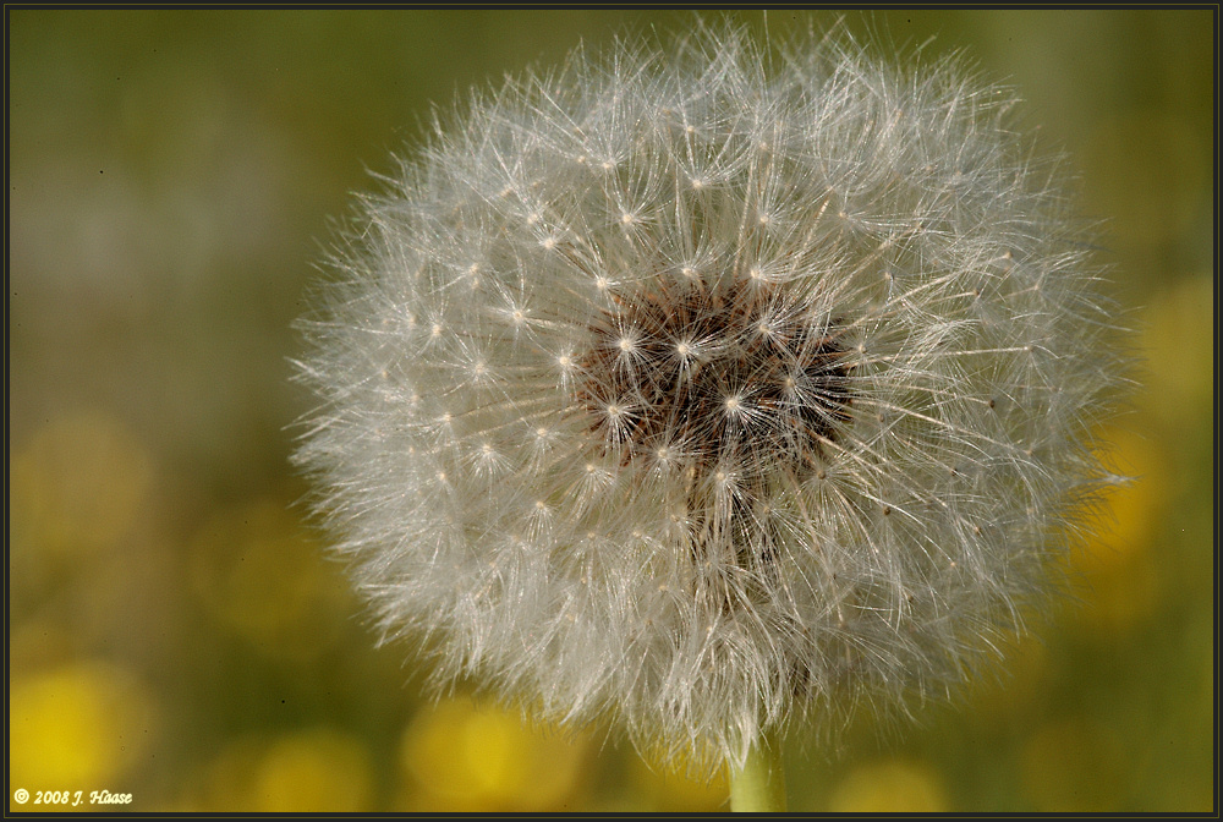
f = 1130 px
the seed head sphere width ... 1.8 inches
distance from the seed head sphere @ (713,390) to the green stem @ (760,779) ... 0.8 inches
